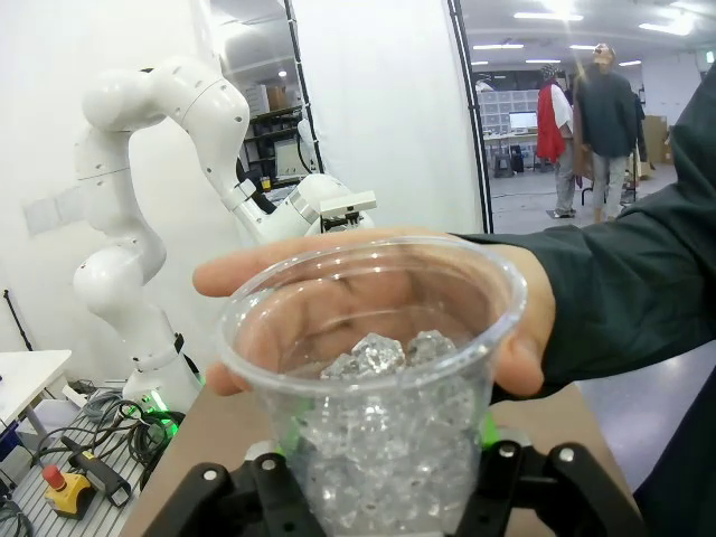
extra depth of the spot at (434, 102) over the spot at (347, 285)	1.91 meters
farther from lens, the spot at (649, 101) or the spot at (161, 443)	the spot at (649, 101)
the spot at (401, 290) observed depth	0.14 meters
